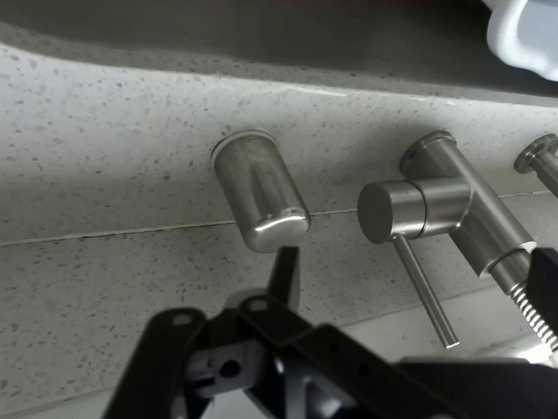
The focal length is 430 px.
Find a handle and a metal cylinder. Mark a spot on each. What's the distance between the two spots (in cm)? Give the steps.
Handle: pixel (430, 303), depth ≈ 26.9 cm
Metal cylinder: pixel (262, 195), depth ≈ 24.7 cm
Difference in the image plane ≈ 12.3 cm
Depth difference = 26.9 - 24.7 = 2.2 cm
Straight-line distance = sqrt(difference in the image plane^2 + depth difference^2) = sqrt(12.3^2 + 2.2^2) = 12.5 cm
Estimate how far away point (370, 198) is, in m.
0.305
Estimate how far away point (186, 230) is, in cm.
30.7
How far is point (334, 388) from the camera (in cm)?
8.2
